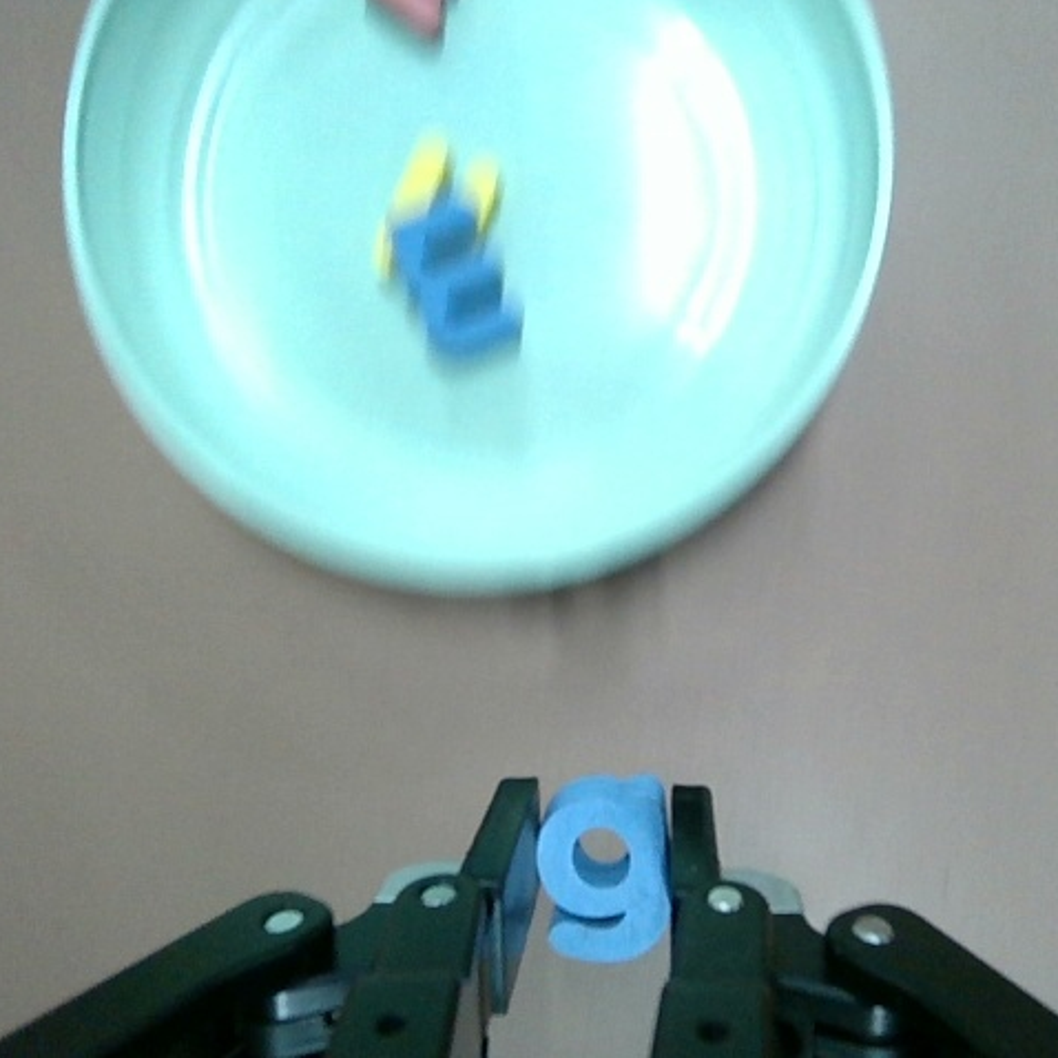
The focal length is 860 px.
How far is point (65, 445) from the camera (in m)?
0.233
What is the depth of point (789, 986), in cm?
10.7
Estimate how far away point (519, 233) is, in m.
0.227
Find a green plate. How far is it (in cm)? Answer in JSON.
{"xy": [691, 144], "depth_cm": 22.6}
